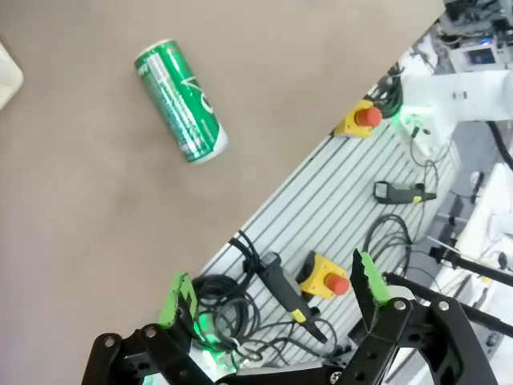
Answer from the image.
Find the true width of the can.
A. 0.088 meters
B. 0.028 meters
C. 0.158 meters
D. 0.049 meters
D.

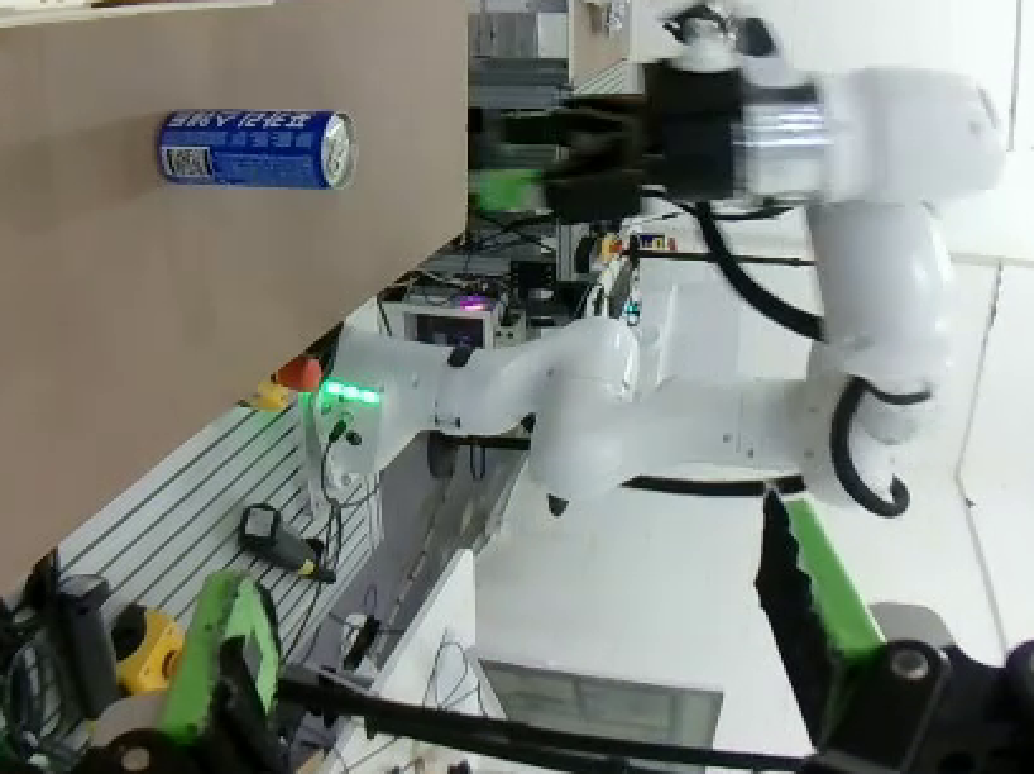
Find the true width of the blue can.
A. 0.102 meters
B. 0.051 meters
B.

